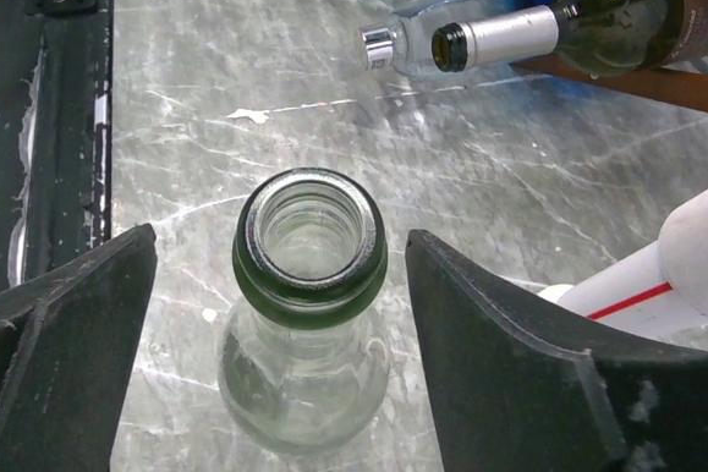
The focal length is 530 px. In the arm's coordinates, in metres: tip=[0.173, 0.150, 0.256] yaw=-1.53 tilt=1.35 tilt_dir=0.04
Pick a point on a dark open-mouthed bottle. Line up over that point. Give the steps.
Dark open-mouthed bottle: at (636, 14)
Spot straight below the gripper: (277, 242)
Offset right in the image: about 0.199 m
Offset up in the image: about 0.173 m
Image right, in the arm's axes = (cos(yaw), sin(yaw)) = (cos(-1.53), sin(-1.53)) = (0.041, -0.999)
Image up, in the arm's axes = (-sin(yaw), cos(yaw)) = (0.999, 0.041)
Move = offset right * image right + offset up * image up = 0.199 * (0.041, -0.999) + 0.173 * (0.999, 0.041) = (0.181, -0.192) m
Target = tip + move = (0.173, 0.150) + (0.181, -0.192) = (0.354, -0.042) m
Distance to move = sqrt(0.181^2 + (-0.192)^2) = 0.264 m
Lined up already (within 0.02 m)? 0.264 >= 0.02, so no
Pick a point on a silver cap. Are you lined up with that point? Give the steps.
Silver cap: at (373, 34)
Spot straight below the gripper: (277, 242)
Offset right in the image: about 0.062 m
Offset up in the image: about 0.232 m
Image right, in the arm's axes = (cos(yaw), sin(yaw)) = (cos(-1.53), sin(-1.53)) = (0.041, -0.999)
Image up, in the arm's axes = (-sin(yaw), cos(yaw)) = (0.999, 0.041)
Move = offset right * image right + offset up * image up = 0.062 * (0.041, -0.999) + 0.232 * (0.999, 0.041) = (0.234, -0.052) m
Target = tip + move = (0.173, 0.150) + (0.234, -0.052) = (0.407, 0.098) m
Distance to move = sqrt(0.234^2 + (-0.052)^2) = 0.240 m
Lined up (within 0.02 m)? 0.240 >= 0.02, so no
